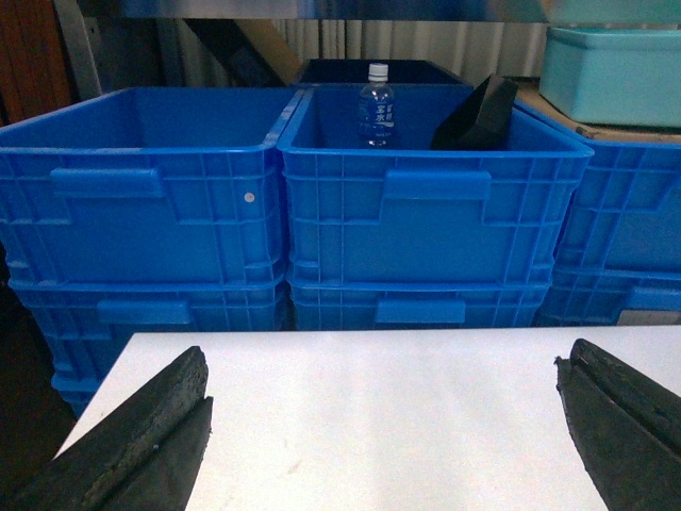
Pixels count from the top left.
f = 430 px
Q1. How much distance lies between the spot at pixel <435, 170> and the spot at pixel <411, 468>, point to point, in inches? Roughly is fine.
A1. 11

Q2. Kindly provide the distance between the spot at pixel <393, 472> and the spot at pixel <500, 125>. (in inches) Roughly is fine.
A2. 18

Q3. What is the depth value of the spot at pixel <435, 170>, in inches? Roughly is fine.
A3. 16

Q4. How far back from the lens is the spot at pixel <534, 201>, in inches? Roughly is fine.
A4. 17

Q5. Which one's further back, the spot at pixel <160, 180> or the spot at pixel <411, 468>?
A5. spot at pixel <160, 180>

